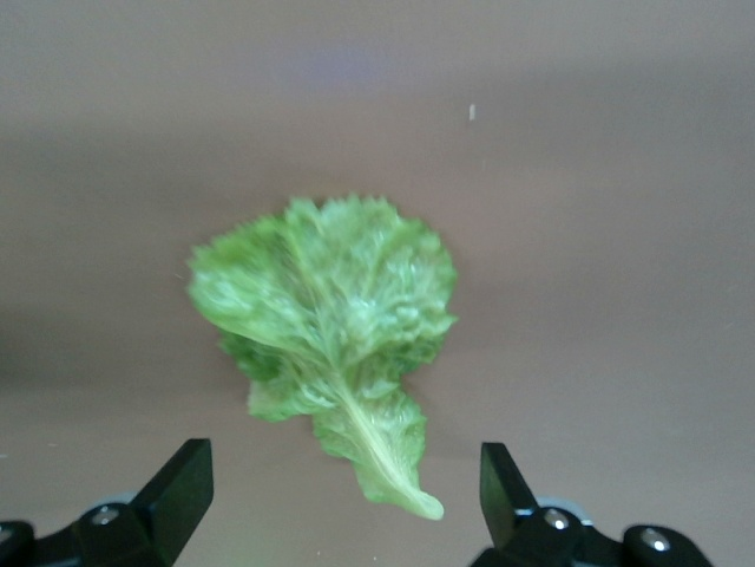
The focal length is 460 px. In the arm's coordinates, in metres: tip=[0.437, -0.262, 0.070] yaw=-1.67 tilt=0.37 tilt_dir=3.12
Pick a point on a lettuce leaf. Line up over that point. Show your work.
Lettuce leaf: at (326, 298)
Spot straight below the gripper: (351, 366)
Offset right in the picture ≈ -0.009 m
Offset up in the picture ≈ 0.032 m
Picture right, in the arm's axes = (cos(yaw), sin(yaw)) = (cos(-1.67), sin(-1.67)) = (-0.099, -0.995)
Picture up, in the arm's axes = (-sin(yaw), cos(yaw)) = (0.995, -0.099)
Move = offset right × picture right + offset up × picture up = -0.009 × (-0.099, -0.995) + 0.032 × (0.995, -0.099) = (0.033, 0.006) m
New position = tip + move = (0.437, -0.262) + (0.033, 0.006) = (0.470, -0.256) m
Length of the move = √(0.033² + 0.006²) = 0.034 m
Already lined up (within 0.02 m)? 0.034 ≥ 0.02, so no
